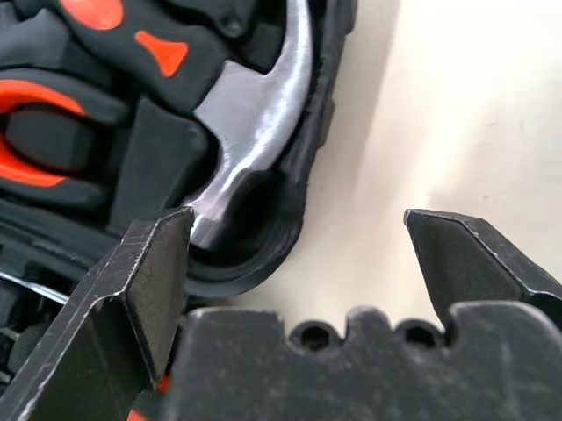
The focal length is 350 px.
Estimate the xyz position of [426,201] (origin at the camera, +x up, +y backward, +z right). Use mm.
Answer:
(3, -126, 54)

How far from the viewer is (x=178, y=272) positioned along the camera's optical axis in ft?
0.285

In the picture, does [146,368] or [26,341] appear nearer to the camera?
[146,368]

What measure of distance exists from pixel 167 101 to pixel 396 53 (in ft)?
0.289

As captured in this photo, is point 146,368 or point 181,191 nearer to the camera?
point 146,368

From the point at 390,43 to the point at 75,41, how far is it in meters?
0.122

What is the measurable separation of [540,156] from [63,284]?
19.1 centimetres

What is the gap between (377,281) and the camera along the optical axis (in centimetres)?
12.8

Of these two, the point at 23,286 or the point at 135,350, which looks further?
the point at 23,286

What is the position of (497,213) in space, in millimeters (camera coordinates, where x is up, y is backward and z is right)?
(-1, -120, 76)

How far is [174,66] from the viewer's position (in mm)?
124

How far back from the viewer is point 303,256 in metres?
0.134

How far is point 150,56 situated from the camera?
4.94 inches

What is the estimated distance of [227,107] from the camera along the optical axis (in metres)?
0.123

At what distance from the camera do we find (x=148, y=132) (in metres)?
0.128

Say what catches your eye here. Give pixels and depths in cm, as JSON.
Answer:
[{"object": "hammer", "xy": [255, 123], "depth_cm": 12.0}]

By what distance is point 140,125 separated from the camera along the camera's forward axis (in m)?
0.128
